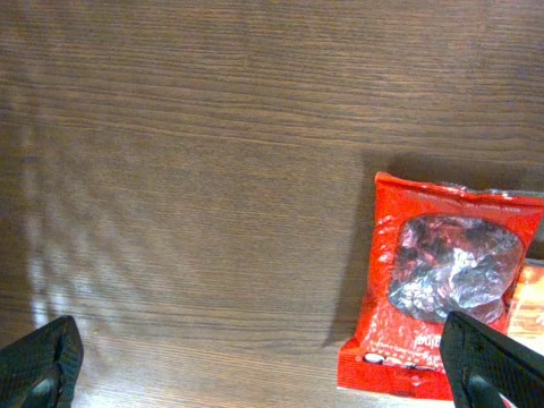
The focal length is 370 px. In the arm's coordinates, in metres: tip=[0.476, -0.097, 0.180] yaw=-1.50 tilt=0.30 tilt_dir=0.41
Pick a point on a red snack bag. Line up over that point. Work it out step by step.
Red snack bag: pixel (456, 231)
Spot straight below the gripper: (289, 206)
Error right in the image ≈ 0.112 m
Error up in the image ≈ -0.009 m
Image right, in the arm's axes = (cos(yaw), sin(yaw)) = (cos(-1.50), sin(-1.50)) = (0.071, -0.997)
Image up, in the arm's axes = (-sin(yaw), cos(yaw)) = (0.997, 0.071)
Move = error right × image right + error up × image up = 0.112 × (0.071, -0.997) + (-0.009) × (0.997, 0.071) = (-0.001, -0.112) m
New position = tip + move = (0.476, -0.097) + (-0.001, -0.112) = (0.475, -0.209) m
Distance to move = √((-0.001)² + (-0.112)²) = 0.112 m
Lined up before moving (within 0.02 m)? 0.112 ≥ 0.02, so no
